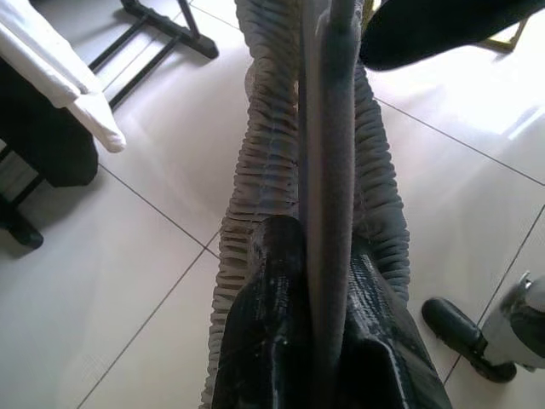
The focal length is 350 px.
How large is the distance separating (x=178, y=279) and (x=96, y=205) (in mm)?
302

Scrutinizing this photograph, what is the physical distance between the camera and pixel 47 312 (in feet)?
2.67

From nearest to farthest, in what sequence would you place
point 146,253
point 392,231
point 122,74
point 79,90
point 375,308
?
point 375,308
point 392,231
point 79,90
point 146,253
point 122,74

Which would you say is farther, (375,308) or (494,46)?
(494,46)

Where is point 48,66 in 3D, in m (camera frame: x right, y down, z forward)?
(-0.312, -0.190, 0.472)

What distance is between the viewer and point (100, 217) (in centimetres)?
86.3

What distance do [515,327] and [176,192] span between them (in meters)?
0.72

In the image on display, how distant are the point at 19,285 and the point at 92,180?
32.2 cm

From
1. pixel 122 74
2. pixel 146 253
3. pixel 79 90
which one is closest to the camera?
pixel 79 90

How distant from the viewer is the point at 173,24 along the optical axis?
94.1 centimetres

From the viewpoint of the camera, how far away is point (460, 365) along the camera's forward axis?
0.64 meters

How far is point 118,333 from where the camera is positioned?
76.9 cm

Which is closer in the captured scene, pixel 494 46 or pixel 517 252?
pixel 517 252

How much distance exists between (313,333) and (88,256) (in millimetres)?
911

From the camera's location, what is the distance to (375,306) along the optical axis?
0.201 ft

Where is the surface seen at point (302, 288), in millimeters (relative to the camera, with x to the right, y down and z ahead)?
(5, 16, 63)

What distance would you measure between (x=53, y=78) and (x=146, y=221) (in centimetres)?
42.8

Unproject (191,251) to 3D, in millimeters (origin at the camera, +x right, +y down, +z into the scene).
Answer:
(-191, 114, 800)

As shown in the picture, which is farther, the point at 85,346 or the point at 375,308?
the point at 85,346

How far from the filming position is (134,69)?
102.1cm

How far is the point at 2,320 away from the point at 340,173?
1.06 metres

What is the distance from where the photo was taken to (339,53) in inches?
2.21

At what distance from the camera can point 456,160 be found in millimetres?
767
